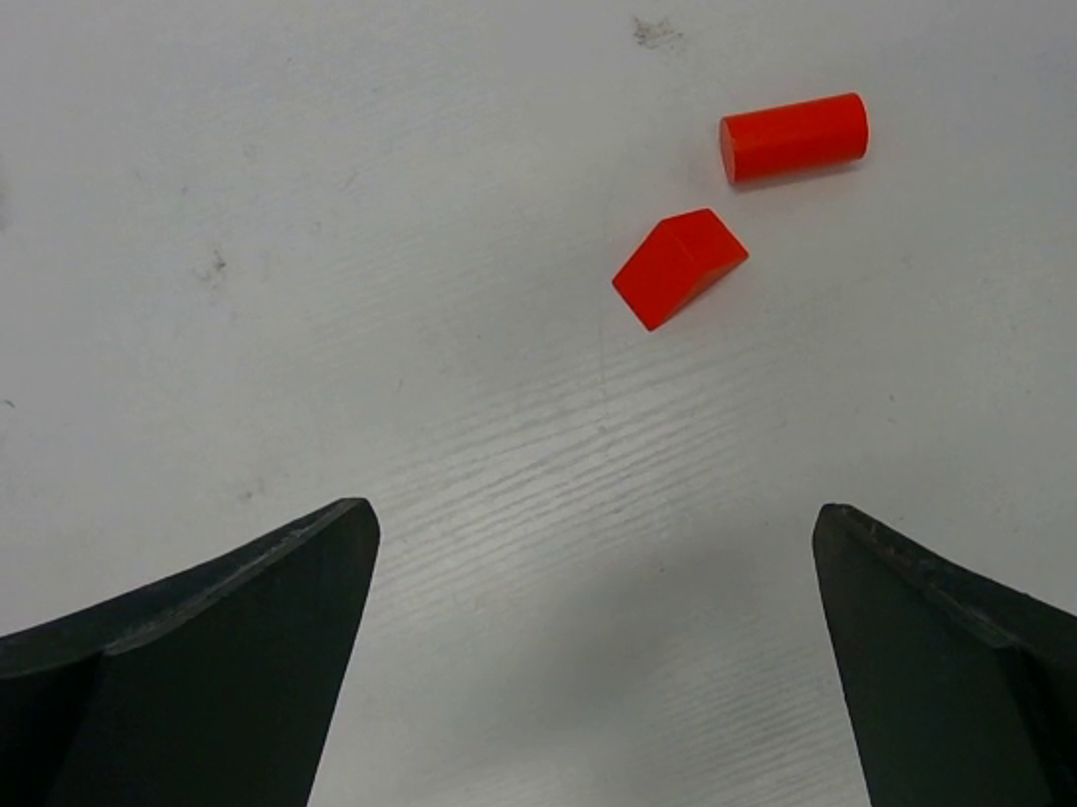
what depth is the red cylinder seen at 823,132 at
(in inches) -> 10.8 in
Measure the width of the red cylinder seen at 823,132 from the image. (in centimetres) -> 2.3 cm
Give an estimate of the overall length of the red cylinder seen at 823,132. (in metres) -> 0.052 m
